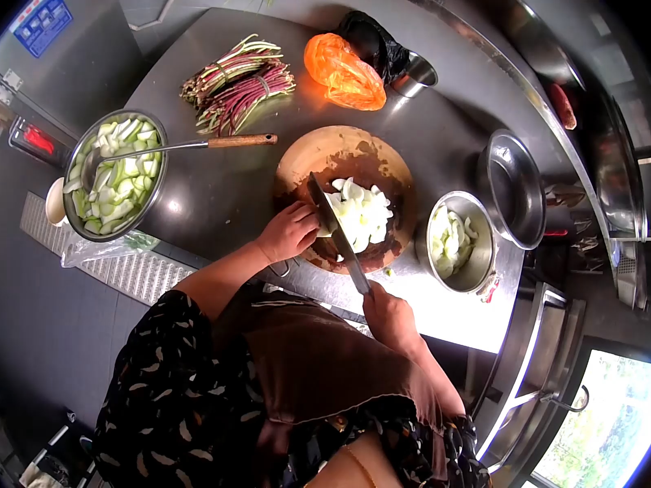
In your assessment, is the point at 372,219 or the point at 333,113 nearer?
the point at 372,219

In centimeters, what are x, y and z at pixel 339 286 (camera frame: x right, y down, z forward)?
(3.1, 9.4, 55.1)

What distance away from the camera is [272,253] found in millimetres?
422

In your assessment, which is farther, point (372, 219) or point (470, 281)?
point (470, 281)

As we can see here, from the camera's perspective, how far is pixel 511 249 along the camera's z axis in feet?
2.435

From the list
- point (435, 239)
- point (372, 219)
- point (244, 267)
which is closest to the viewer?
point (244, 267)

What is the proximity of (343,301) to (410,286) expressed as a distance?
186 mm

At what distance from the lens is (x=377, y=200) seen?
526mm

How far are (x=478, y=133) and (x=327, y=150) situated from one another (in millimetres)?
629

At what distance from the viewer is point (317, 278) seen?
0.536 m

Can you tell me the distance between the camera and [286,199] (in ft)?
1.598

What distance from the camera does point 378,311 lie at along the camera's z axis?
36.2 cm

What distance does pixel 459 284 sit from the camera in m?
0.635

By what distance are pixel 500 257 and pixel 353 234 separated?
0.595 m

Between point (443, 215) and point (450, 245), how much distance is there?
0.077 m

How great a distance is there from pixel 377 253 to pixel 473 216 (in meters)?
0.309

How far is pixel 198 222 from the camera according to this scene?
47.9 cm

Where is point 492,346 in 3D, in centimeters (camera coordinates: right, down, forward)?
(60.5, 35.5, 69.2)

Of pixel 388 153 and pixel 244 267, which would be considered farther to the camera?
pixel 388 153

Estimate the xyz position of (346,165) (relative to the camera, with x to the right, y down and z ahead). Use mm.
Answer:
(46, -170, 523)

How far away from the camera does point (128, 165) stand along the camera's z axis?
0.346 m

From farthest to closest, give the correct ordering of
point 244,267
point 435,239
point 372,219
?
point 435,239
point 372,219
point 244,267

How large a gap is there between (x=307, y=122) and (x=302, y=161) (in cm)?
14.4
